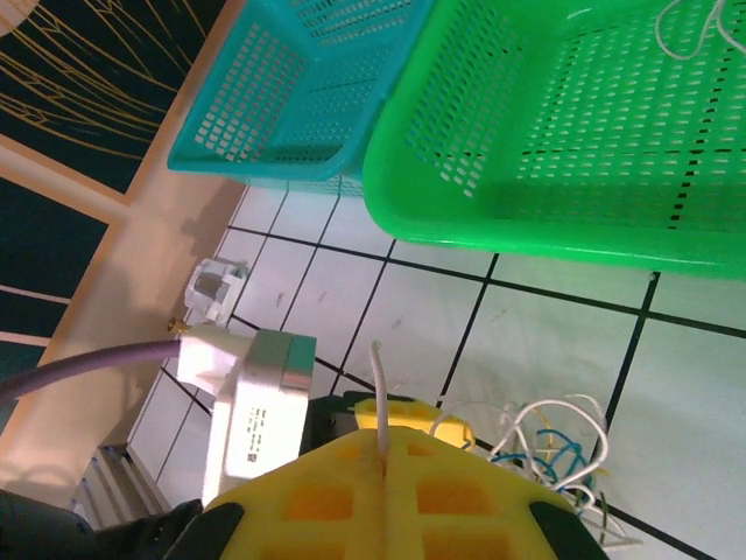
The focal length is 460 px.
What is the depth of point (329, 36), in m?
0.568
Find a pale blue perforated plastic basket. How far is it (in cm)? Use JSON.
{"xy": [298, 84], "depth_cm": 60.2}
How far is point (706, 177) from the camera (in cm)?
24.3
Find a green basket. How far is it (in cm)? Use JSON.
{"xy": [542, 131], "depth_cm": 32.5}
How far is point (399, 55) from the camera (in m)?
0.297
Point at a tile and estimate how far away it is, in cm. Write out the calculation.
Location: (677, 436)
Edges: (674, 326), (674, 536)
Apparent size = 536 - 326 = 210 px
Physical size ~ 9.7 cm
Distance from the camera = focal length * physical size / apparent size = 460 * 9.7 / 210 = 21.2 cm
